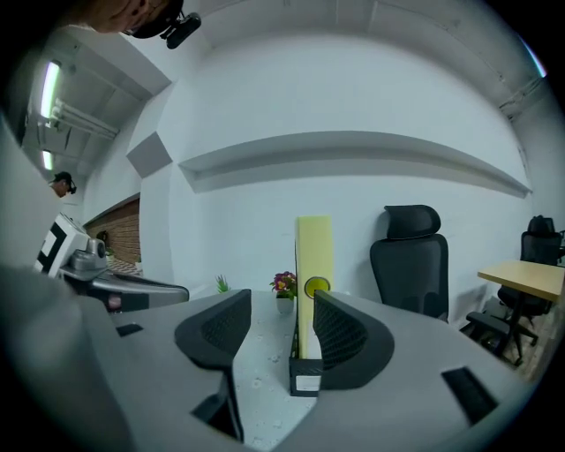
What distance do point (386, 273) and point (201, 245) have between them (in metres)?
0.996

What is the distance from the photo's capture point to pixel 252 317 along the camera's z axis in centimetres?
41.7

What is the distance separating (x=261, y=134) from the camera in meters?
0.540

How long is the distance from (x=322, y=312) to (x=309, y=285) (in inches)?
2.02

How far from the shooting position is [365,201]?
609 mm

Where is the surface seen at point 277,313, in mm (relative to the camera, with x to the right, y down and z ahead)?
(-18, 330, 442)

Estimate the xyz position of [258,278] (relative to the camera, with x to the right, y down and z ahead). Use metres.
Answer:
(-0.133, 0.291, 0.691)

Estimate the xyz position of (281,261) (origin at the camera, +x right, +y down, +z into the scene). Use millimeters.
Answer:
(-7, 188, 669)

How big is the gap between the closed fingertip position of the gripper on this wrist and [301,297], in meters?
0.063

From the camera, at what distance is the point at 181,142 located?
0.615m

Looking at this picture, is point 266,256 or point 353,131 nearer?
point 353,131

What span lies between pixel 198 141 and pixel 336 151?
765 millimetres

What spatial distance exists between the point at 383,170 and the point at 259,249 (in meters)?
0.801

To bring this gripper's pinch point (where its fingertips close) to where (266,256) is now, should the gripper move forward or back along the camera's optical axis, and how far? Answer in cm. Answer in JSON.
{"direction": "forward", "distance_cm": 57.9}

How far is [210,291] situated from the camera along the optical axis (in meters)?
0.622

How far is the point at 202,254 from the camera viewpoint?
29.82 inches

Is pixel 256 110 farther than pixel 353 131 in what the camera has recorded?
Yes

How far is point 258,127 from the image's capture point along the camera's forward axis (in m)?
0.543

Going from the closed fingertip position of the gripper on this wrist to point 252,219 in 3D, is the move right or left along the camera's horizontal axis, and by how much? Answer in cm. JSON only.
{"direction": "left", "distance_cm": 15.8}

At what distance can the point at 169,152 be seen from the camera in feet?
1.861

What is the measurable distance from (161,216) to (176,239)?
163mm

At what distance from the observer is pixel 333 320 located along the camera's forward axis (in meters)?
0.077

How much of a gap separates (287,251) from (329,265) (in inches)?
20.98

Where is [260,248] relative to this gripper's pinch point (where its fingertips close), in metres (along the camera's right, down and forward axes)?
(-0.108, 0.071, 0.586)

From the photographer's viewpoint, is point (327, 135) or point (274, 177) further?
point (274, 177)
